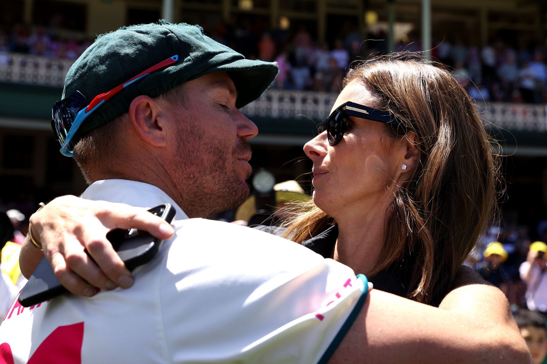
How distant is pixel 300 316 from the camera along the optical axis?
1.06 m

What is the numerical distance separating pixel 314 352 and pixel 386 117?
1152 mm

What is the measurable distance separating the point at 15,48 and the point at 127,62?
12818 mm

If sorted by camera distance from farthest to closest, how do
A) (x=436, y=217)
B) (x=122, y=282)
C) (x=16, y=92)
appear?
1. (x=16, y=92)
2. (x=436, y=217)
3. (x=122, y=282)

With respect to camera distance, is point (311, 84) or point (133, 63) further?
point (311, 84)

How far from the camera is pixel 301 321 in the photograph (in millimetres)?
1043

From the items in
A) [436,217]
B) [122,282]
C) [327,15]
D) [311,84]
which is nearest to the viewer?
[122,282]

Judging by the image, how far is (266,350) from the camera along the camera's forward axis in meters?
1.06

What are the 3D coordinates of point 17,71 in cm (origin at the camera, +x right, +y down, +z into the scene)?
(-564, -244, 1186)

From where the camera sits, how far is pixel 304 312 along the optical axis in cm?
106

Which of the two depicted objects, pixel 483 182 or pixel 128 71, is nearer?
pixel 128 71

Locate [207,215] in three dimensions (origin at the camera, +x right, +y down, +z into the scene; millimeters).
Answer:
(-218, 111, 1780)

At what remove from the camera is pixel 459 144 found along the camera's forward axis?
6.33 feet

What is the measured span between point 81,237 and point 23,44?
13.4 meters

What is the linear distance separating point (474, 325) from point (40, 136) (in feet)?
51.1

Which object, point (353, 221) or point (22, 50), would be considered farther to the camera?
point (22, 50)

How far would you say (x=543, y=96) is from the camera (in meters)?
14.8

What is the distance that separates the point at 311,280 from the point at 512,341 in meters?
0.48

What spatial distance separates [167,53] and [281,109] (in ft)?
38.5

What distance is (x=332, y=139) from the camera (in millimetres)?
2115

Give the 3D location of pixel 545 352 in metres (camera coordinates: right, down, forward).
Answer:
(2.40, 1.51, 4.75)

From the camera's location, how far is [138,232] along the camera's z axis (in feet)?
3.77

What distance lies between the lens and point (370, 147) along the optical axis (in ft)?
6.73
